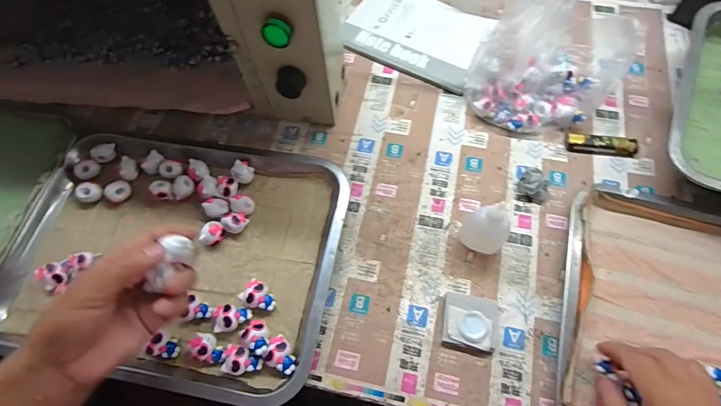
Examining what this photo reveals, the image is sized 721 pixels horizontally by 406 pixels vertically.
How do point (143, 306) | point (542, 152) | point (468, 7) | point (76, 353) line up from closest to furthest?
point (76, 353) → point (143, 306) → point (542, 152) → point (468, 7)

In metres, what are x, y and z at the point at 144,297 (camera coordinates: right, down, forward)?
(-0.171, 0.075, 0.309)

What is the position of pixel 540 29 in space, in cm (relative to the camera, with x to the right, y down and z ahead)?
(20.7, -19.9, 45.5)

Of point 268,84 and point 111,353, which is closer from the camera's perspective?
point 111,353

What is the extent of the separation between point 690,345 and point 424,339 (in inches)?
9.86

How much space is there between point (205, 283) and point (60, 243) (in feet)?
0.617

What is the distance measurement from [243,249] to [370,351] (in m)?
0.172

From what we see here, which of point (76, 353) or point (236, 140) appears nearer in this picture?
point (76, 353)

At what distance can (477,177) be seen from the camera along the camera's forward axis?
454mm

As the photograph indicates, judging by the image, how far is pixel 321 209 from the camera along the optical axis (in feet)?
1.423

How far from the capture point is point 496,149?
1.542ft

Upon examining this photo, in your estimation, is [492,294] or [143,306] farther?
[492,294]

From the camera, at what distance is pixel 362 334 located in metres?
0.380

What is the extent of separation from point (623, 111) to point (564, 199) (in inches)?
6.04

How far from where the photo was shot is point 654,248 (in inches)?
16.04

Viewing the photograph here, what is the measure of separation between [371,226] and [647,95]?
0.392 meters

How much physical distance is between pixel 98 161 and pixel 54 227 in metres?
0.088

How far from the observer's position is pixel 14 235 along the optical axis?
0.423 meters

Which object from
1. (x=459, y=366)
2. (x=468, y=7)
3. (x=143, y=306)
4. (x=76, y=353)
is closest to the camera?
(x=76, y=353)

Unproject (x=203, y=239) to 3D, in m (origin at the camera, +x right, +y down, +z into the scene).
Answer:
(-0.163, 0.038, 0.408)

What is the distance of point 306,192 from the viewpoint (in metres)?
0.445

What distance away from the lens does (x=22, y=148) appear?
60.9cm

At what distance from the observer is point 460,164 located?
0.462m
